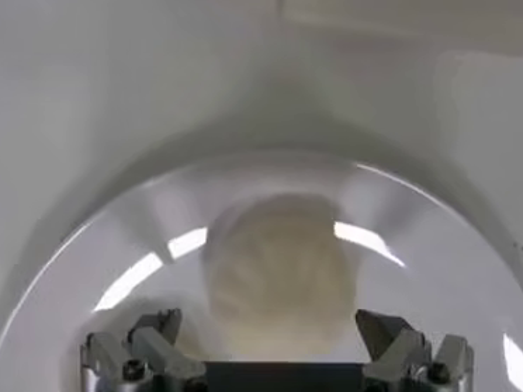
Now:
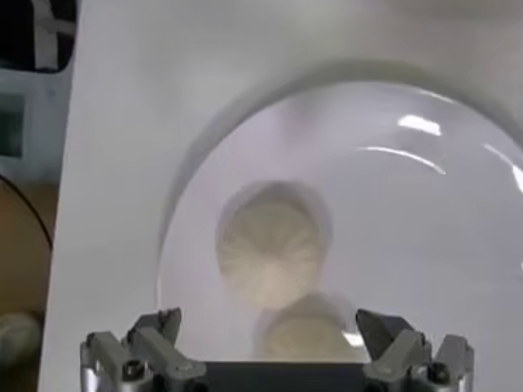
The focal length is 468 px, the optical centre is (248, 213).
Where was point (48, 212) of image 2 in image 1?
out of view
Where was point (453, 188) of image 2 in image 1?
[386, 277]
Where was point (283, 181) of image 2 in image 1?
[151, 295]
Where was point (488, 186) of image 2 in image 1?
[431, 270]
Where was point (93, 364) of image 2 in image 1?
on the gripper
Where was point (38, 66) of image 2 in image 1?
out of view
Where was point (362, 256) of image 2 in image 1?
hidden
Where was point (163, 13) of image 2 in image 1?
out of view
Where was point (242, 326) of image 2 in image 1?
out of view
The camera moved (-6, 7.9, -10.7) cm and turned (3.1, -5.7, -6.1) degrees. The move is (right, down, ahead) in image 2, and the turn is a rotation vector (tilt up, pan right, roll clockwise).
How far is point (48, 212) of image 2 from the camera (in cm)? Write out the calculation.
In image 1: out of view, so can't triangulate
Depth by eye: about 104.8 cm
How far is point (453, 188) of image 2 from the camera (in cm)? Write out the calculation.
In image 1: (386, 277)
Lens distortion: small
With the camera's turn undone = (386, 277) rotated by (-3.1, 5.7, 6.1) degrees = (430, 323)
Shift in y = 323 - 188 = 135 px
Pixels from centre = 323 - 213 = 110 px
Depth = (focal length * move down - pixels from centre * move ahead) / shift = (468 * 7.9 - 110 * (-10.7)) / 135 = (3697.2 - (-1177)) / 135 = 4874.2 / 135 = 36.1 cm
